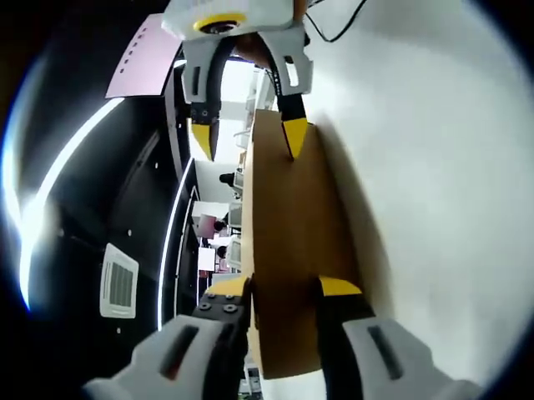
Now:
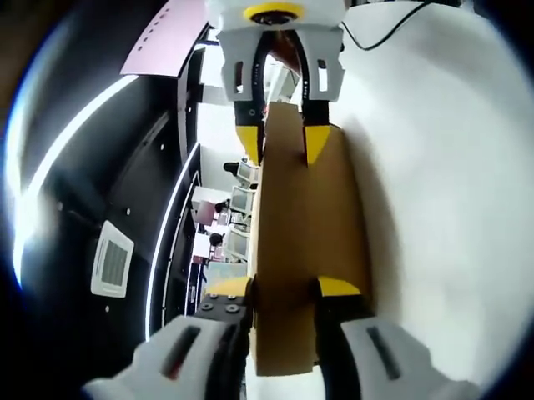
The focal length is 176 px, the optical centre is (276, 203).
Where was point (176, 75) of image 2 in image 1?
[159, 93]
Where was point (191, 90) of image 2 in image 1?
[178, 106]
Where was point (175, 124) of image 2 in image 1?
[167, 141]
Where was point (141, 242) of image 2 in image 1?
[146, 261]
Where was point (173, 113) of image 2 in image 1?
[164, 131]
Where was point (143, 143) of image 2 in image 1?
[138, 163]
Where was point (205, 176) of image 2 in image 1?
[203, 190]
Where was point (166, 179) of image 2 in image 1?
[164, 197]
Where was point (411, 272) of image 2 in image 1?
[398, 273]
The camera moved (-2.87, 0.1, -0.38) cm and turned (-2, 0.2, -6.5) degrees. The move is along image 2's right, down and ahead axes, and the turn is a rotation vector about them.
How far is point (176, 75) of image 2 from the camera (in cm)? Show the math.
In image 1: (159, 93)
Lens distortion: too large to triangulate
Estimated depth ~ 53.6 cm
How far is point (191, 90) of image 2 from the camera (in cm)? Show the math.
In image 1: (178, 106)
Lens distortion: too large to triangulate
Estimated depth ~ 364.1 cm
